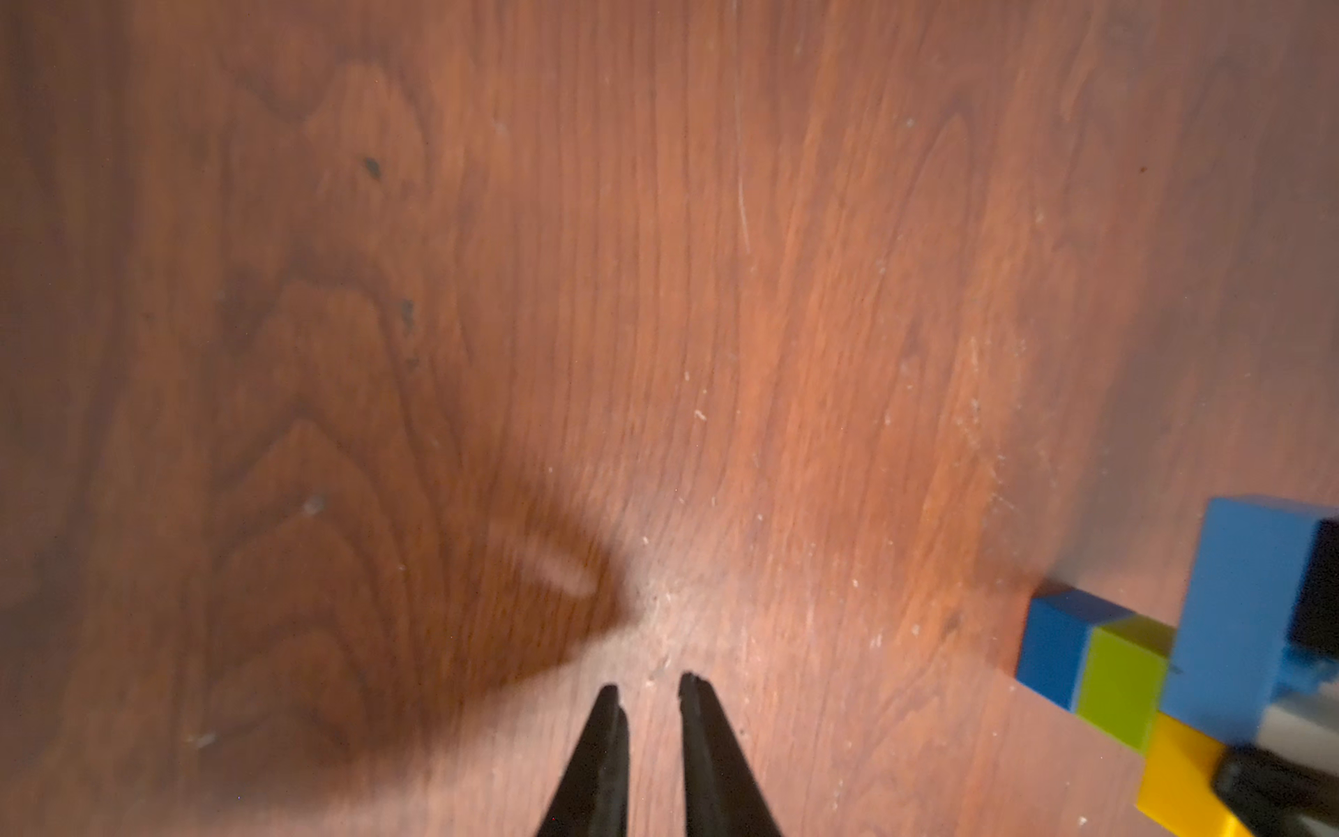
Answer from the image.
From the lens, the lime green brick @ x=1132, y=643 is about 14.8cm away.
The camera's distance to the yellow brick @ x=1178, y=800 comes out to 13.4cm.
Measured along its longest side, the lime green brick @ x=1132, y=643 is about 3.8cm.
